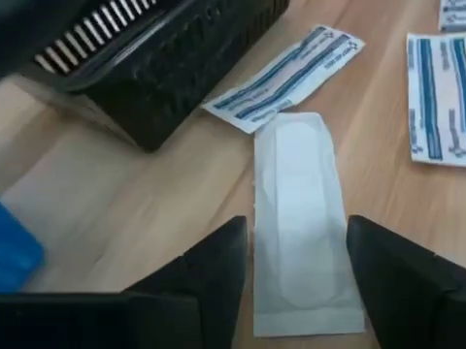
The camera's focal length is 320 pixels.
> Is a right pan the correct fix for the wider blue-striped packet at (458, 97) being off-centre?
Options: yes | no
yes
> Holding the wider blue-striped packet at (458, 97) still, which way must the gripper be shifted, right or left as the camera sees it, to end up at the wider blue-striped packet at (458, 97)?
Options: right | left
right
> If a loop walks image rows from top to bottom, which of the white-and-blue strip or the plain white strip packet at (297, 223) does it hit first?
Options: the plain white strip packet | the white-and-blue strip
the white-and-blue strip
